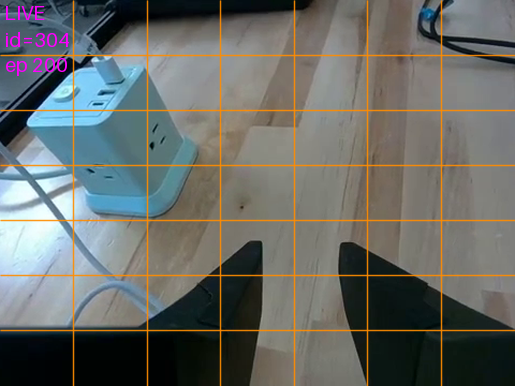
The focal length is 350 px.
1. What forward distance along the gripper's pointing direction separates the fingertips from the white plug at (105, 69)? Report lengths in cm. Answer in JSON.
{"answer_cm": 15}
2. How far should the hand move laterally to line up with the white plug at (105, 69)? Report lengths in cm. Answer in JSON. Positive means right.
{"right_cm": -12}
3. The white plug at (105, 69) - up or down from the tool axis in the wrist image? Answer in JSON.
{"answer": "up"}
